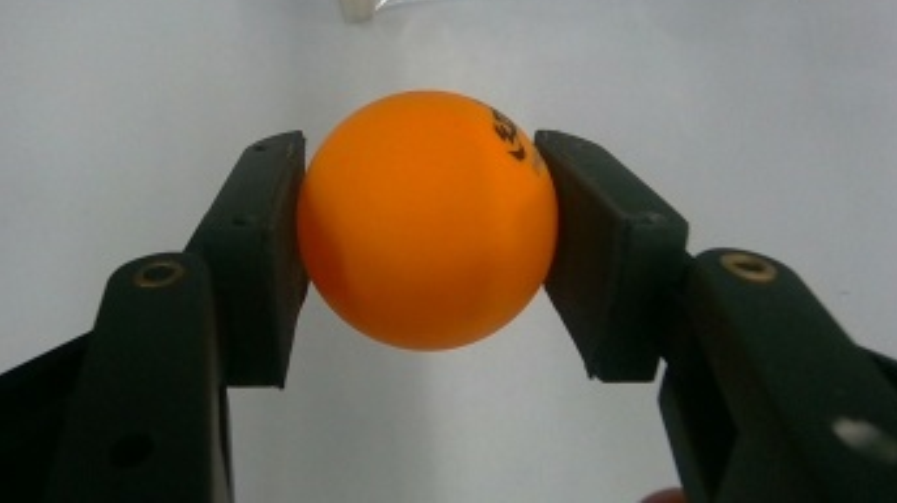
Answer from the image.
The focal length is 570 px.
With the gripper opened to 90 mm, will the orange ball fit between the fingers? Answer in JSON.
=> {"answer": true}
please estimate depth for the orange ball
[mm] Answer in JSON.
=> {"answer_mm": 81}
